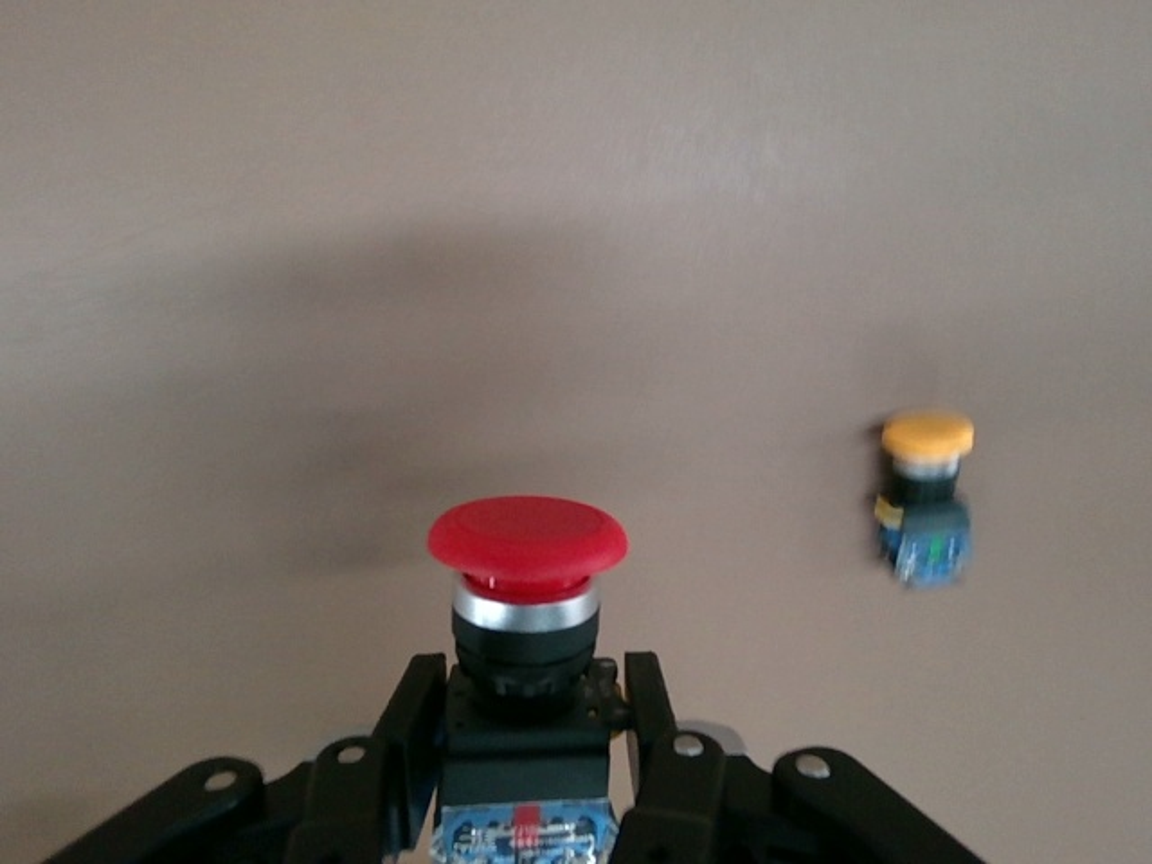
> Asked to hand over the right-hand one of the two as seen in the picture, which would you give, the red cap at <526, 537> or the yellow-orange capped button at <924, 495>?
the yellow-orange capped button
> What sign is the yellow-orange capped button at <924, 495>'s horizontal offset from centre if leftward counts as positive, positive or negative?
negative
